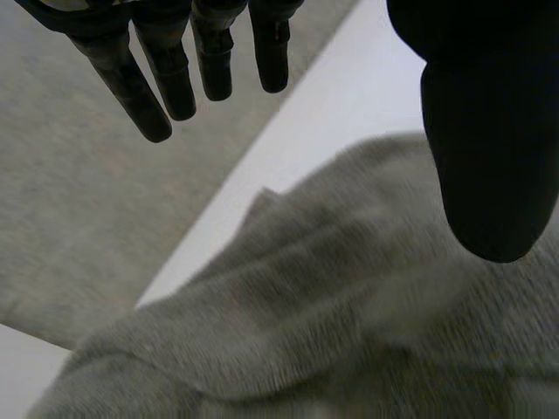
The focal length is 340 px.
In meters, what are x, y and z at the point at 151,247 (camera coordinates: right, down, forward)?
(-0.201, 0.055, 0.533)

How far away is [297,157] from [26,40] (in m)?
0.365

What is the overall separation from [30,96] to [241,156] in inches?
11.71

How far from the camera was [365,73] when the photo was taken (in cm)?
43.7

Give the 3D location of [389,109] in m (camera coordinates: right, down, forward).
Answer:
(0.113, -0.107, 0.356)

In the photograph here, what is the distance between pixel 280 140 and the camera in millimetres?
507

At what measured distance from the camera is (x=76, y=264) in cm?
48.8

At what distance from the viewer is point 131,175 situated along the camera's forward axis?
503mm

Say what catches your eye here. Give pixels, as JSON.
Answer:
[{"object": "towel", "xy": [349, 305]}]

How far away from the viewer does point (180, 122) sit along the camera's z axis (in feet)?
1.725

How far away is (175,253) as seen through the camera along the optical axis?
0.539m

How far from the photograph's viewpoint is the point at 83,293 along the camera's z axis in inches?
19.61

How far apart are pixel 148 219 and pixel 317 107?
302mm

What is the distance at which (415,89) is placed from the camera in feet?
1.125

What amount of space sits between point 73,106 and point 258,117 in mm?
273
